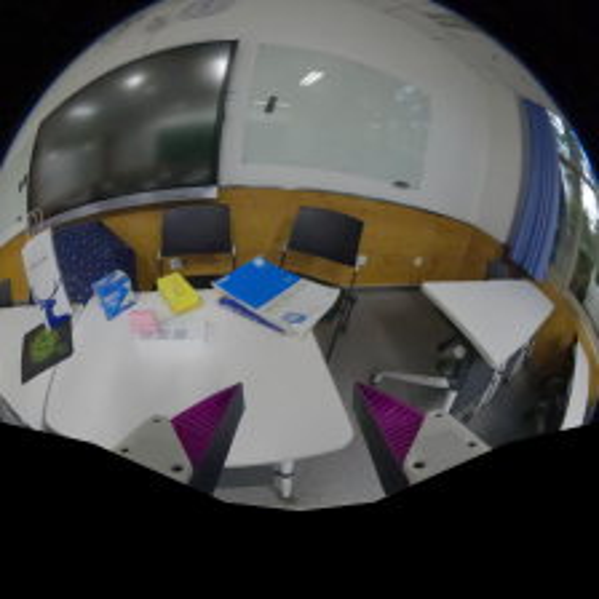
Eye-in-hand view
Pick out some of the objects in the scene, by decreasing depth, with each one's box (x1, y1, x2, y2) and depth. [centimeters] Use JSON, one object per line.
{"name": "black chair", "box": [281, 206, 364, 361], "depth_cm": 139.0}
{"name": "black chair", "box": [158, 203, 235, 289], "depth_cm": 124.8}
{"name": "blue book", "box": [214, 257, 300, 310], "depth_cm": 68.8}
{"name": "blue book", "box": [219, 297, 283, 334], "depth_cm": 60.7}
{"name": "yellow box", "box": [158, 273, 201, 316], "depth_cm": 58.6}
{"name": "blue and white packet", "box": [91, 270, 136, 321], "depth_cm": 48.8}
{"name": "pink sticky note pad", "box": [128, 310, 158, 334], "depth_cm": 42.1}
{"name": "white desk", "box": [45, 291, 353, 495], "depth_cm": 40.2}

